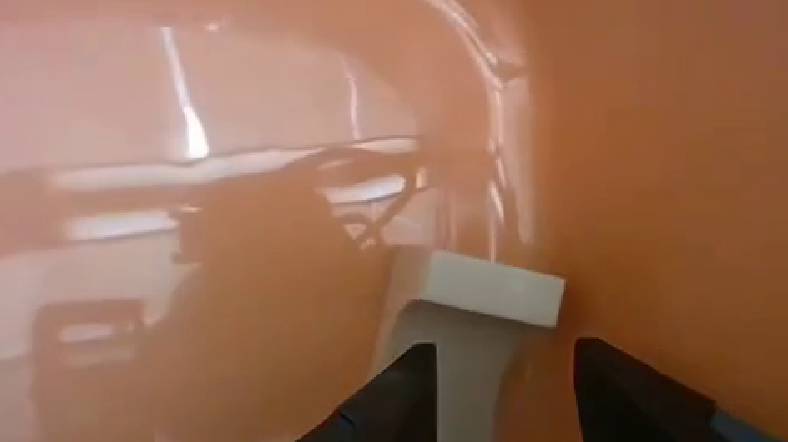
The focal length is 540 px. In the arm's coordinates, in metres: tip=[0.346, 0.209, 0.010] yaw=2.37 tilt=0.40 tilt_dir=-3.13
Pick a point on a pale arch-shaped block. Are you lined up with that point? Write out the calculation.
Pale arch-shaped block: pixel (471, 331)
Going straight down, the gripper lands at: (486, 364)
Offset right in the image ≈ -0.003 m
Offset up in the image ≈ 0.008 m
Image right, in the arm's axes = (cos(yaw), sin(yaw)) = (cos(2.37), sin(2.37)) = (-0.717, 0.697)
Image up, in the arm's axes = (-sin(yaw), cos(yaw)) = (-0.697, -0.717)
Move = offset right × image right + offset up × image up = -0.003 × (-0.717, 0.697) + 0.008 × (-0.697, -0.717) = (-0.003, -0.008) m
Goal = tip + move = (0.346, 0.209) + (-0.003, -0.008) = (0.343, 0.201) m
Distance to move = √((-0.003)² + (-0.008)²) = 0.009 m
Lined up (within 0.02 m)? 0.009 < 0.02, so yes
